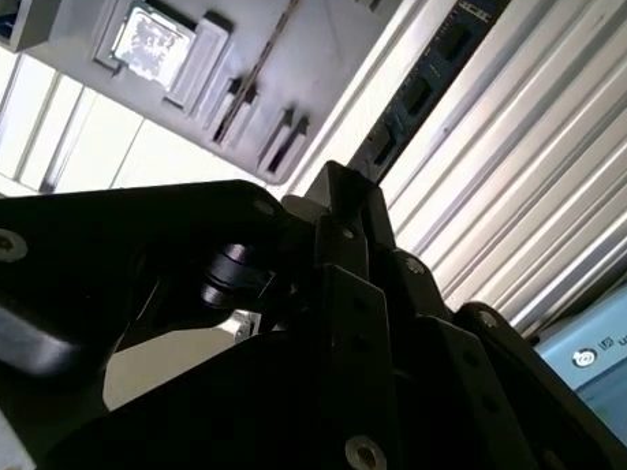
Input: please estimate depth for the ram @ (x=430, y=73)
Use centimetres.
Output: 14.2 centimetres
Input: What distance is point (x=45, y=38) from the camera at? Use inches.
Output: 11.8 inches
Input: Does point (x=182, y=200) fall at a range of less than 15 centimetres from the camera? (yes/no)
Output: yes
